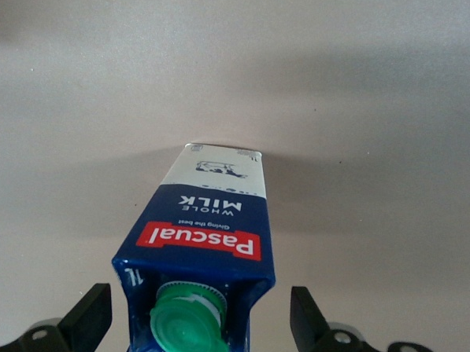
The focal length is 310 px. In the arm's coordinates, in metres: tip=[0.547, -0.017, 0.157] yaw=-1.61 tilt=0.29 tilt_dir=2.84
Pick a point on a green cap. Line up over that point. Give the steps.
Green cap: pixel (187, 321)
Where the gripper would land: (201, 303)
Error right in the image ≈ 0.001 m
Error up in the image ≈ 0.026 m (measured in the arm's xy plane; from this camera angle, the point appears below the landing spot)
Image right, in the arm's axes = (cos(yaw), sin(yaw)) = (cos(-1.61), sin(-1.61)) = (-0.039, -0.999)
Image up, in the arm's axes = (-sin(yaw), cos(yaw)) = (0.999, -0.039)
Move = error right × image right + error up × image up = 0.001 × (-0.039, -0.999) + 0.026 × (0.999, -0.039) = (0.026, -0.002) m
Goal = tip + move = (0.547, -0.017) + (0.026, -0.002) = (0.573, -0.019) m
Length of the move = √(0.026² + (-0.002)²) = 0.026 m
Lined up to begin with (within 0.02 m)? 0.026 ≥ 0.02, so no
